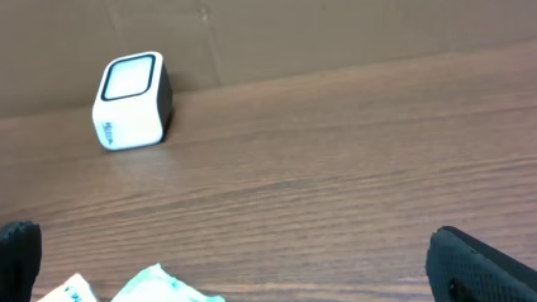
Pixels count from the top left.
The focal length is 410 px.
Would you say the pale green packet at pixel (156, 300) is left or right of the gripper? left
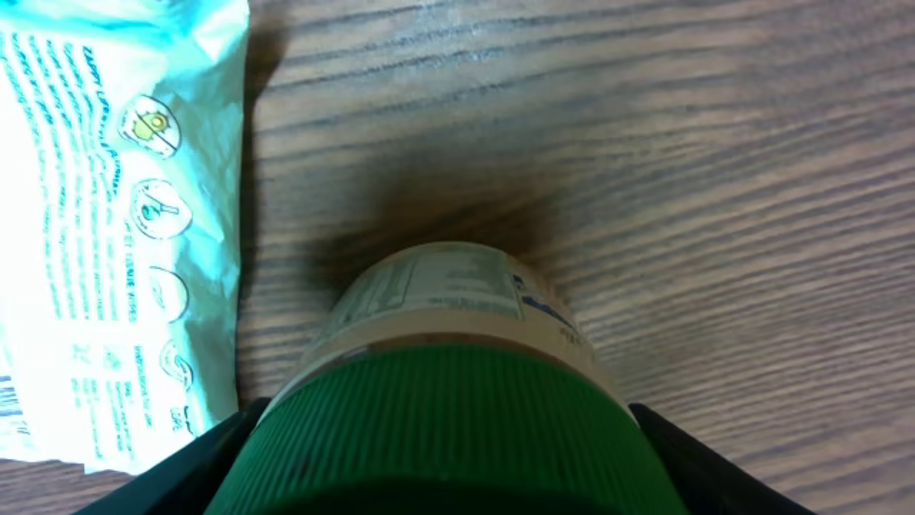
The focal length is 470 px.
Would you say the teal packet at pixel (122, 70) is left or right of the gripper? left
